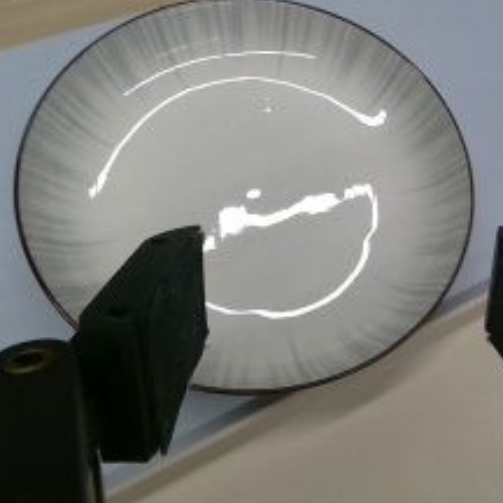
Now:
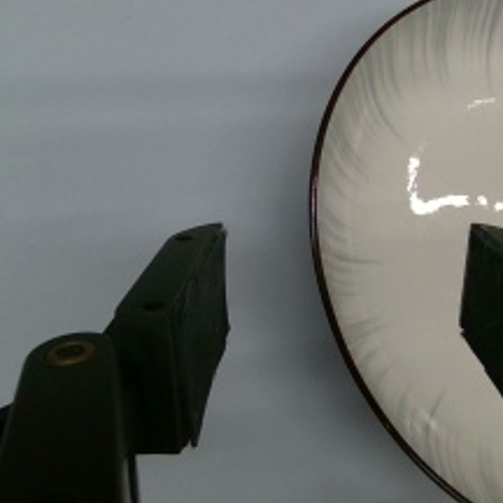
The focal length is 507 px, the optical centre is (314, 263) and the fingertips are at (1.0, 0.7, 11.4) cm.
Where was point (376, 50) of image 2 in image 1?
[56, 93]
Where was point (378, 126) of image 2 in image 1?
[88, 144]
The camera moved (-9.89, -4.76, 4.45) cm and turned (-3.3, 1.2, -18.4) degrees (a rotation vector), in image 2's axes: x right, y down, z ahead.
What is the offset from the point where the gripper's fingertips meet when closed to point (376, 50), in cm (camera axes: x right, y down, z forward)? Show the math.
Same point in image 1: (56, 93)
Lens distortion: small
With the camera's turn undone = (56, 93) rotated by (3.3, -1.2, 18.4) degrees = (110, -19)
Shift in x = 110 - 376 = -266 px
Pixels from centre = 110 - 314 = -204 px
Depth = (focal length · move right - pixels from centre · move ahead) / shift = (507 · (-9.89) - (-204) · 4.45) / (-266) = (-5014.23 - (-907.8)) / (-266) = -4106.43 / (-266) = 15.4 cm
Right of the camera = (x - centre x) · depth / focal length = (376 - 314) · 15.4 / 507 = 1.9 cm
Down from the camera = (y - centre y) · depth / focal length = (50 - 263) · 15.4 / 507 = -6.5 cm
Offset = (right, down, depth) - fingertips = (1.9, -6.5, 15.4) - (1.0, 0.7, 11.4) = (0.9, -7.2, 4.0) cm
Between the fingers? no
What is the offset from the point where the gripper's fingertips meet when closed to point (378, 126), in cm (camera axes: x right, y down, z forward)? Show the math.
Same point in image 1: (88, 144)
Lens distortion: small
With the camera's turn undone = (88, 144) rotated by (3.3, -1.2, 18.4) degrees = (126, 43)
Shift in x = 126 - 378 = -252 px
Pixels from centre = 126 - 314 = -188 px
Depth = (focal length · move right - pixels from centre · move ahead) / shift = (507 · (-9.89) - (-188) · 4.45) / (-252) = (-5014.23 - (-836.6)) / (-252) = -4177.63 / (-252) = 16.6 cm
Right of the camera = (x - centre x) · depth / focal length = (378 - 314) · 16.6 / 507 = 2.1 cm
Down from the camera = (y - centre y) · depth / focal length = (126 - 263) · 16.6 / 507 = -4.5 cm
Offset = (right, down, depth) - fingertips = (2.1, -4.5, 16.6) - (1.0, 0.7, 11.4) = (1.1, -5.2, 5.2) cm
Between the fingers? no
